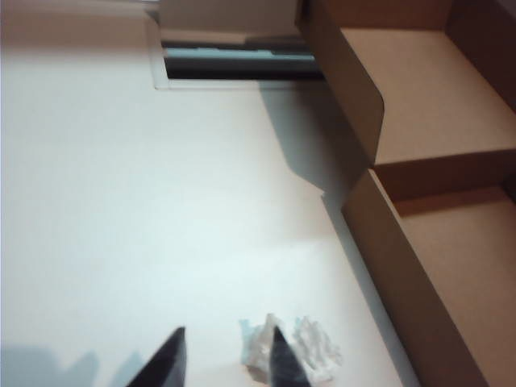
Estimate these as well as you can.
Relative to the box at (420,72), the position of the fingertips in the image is lower.
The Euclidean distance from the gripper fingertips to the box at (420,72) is 360 mm.
